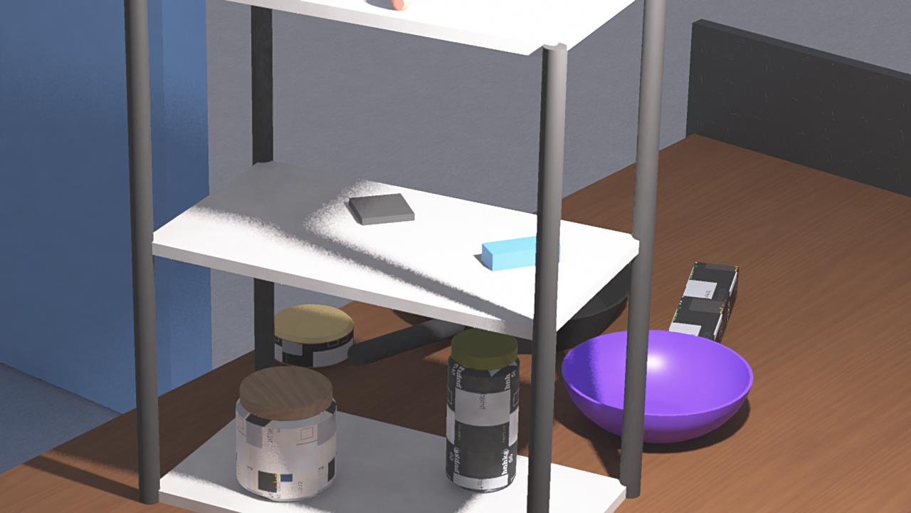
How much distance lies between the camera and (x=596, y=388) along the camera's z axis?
8.687 feet

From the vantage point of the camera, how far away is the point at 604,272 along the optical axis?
2321 millimetres

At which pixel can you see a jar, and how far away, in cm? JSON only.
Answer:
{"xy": [482, 410], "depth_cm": 242.7}

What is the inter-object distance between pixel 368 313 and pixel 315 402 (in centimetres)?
42.2

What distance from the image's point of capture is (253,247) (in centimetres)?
235.3

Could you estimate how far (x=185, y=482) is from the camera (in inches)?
97.32

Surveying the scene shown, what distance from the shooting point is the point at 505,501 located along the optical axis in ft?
8.05

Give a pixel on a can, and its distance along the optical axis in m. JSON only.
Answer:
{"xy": [312, 336], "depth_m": 2.698}

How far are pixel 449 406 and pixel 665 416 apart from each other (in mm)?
210

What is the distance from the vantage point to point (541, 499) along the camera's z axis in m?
2.27

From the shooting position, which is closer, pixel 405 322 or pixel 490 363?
pixel 490 363

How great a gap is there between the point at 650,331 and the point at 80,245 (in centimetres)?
162.9

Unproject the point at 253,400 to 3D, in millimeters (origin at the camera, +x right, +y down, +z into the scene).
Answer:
(-177, 126, 2415)

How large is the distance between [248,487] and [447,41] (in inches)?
132.88

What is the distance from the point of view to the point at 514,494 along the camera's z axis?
2.46m

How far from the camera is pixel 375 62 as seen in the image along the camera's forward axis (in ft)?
18.47

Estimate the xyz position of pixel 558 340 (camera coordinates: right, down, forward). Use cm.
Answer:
(10.3, 8.3, 274.2)

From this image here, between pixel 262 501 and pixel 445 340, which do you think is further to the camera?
pixel 445 340

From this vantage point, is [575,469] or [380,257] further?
[575,469]
